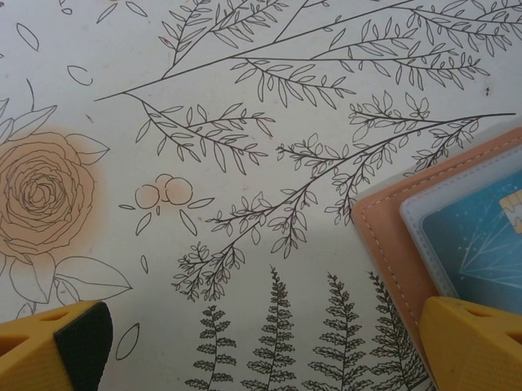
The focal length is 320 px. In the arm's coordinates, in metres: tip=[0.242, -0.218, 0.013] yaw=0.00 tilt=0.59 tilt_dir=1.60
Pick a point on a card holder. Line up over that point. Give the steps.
Card holder: at (378, 219)
Going straight down, the gripper lands at: (264, 310)
Error right in the picture ≈ 0.036 m
Error up in the picture ≈ 0.027 m
Picture right, in the arm's axes = (cos(yaw), sin(yaw)) = (cos(0.00), sin(0.00)) = (1.000, 0.000)
Picture up, in the arm's axes = (-sin(yaw), cos(yaw)) = (0.000, 1.000)
Move = error right · picture right + error up · picture up = 0.036 · (1.000, 0.000) + 0.027 · (0.000, 1.000) = (0.036, 0.027) m
Target = tip + move = (0.242, -0.218) + (0.036, 0.027) = (0.278, -0.191) m
Distance to move = √(0.036² + 0.027²) = 0.045 m
Lined up already (within 0.02 m)? 0.045 ≥ 0.02, so no
